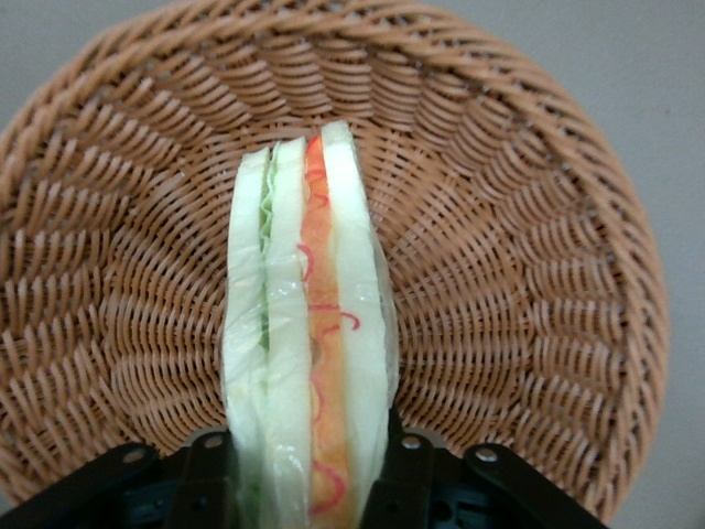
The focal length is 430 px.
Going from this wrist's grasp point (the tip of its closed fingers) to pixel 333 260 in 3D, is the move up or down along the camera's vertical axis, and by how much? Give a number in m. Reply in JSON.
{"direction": "up", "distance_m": 0.055}

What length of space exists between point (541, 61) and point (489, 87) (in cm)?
7.3

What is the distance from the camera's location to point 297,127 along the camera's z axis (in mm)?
196

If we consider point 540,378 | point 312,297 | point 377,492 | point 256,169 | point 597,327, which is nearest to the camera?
point 377,492

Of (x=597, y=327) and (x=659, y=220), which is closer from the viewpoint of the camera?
(x=597, y=327)

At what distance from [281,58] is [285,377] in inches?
4.75

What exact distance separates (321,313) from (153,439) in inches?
6.22

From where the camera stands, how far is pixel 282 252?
14.0cm

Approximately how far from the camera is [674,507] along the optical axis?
242 millimetres

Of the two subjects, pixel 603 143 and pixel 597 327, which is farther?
pixel 597 327

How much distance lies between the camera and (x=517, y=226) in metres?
0.20

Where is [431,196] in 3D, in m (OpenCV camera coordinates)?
(0.035, -0.034, 0.198)

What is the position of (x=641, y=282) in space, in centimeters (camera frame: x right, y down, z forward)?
(10.9, 0.5, 16.1)

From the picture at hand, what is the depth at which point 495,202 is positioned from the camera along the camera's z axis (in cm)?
19.8

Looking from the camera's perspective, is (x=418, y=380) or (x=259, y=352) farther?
(x=418, y=380)

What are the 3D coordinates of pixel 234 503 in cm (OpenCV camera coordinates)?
(-2.9, 5.6, 10.2)

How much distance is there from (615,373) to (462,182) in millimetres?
104

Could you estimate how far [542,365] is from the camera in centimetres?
20.8

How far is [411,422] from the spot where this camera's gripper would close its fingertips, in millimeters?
78

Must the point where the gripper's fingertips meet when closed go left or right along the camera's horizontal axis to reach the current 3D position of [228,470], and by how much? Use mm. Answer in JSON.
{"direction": "left", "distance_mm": 19}

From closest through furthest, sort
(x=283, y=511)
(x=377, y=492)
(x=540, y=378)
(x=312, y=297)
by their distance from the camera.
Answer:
(x=377, y=492) → (x=283, y=511) → (x=312, y=297) → (x=540, y=378)

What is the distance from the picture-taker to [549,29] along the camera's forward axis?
198mm

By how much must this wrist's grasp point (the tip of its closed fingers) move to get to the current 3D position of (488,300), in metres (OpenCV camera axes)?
(0.077, -0.038, 0.043)

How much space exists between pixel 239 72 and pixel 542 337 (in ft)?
0.59

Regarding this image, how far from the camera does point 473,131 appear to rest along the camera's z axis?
0.567 feet

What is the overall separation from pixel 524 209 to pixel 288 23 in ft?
0.40

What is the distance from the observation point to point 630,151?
0.681 feet
